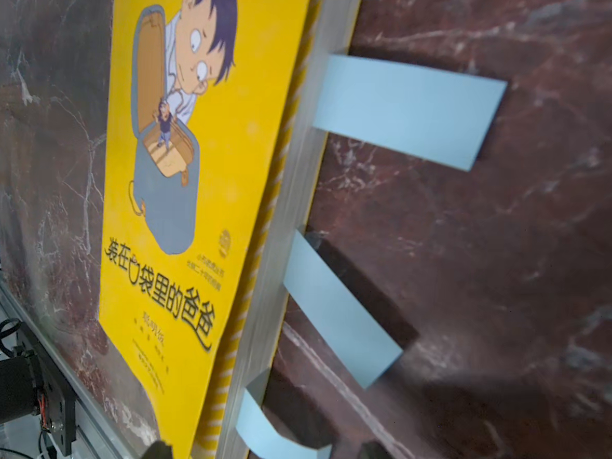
To bring the book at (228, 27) to the light blue paper sticky note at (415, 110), is the motion to the right or to the left in the image?

right

In the image, to move the book to the light blue paper sticky note, is the direction down or up?

down

